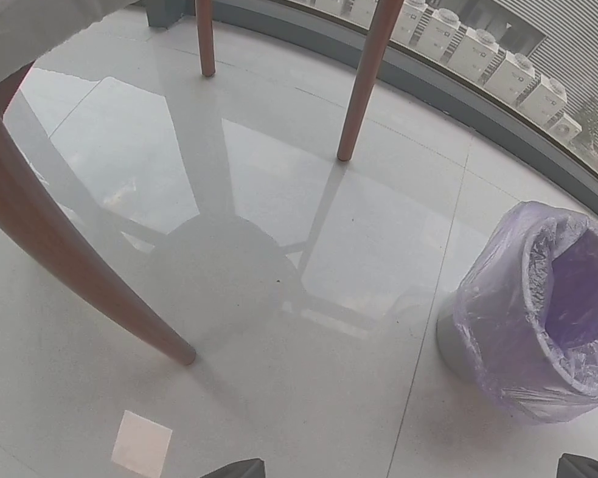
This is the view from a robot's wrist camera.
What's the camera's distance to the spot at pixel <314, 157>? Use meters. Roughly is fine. 0.59
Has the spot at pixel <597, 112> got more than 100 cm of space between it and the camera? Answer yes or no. No.
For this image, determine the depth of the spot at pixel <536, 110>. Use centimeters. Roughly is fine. 60
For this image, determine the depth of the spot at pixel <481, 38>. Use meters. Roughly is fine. 0.56
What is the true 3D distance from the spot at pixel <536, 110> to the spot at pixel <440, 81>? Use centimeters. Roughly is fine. 25
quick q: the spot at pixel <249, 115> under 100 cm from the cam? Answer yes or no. Yes.
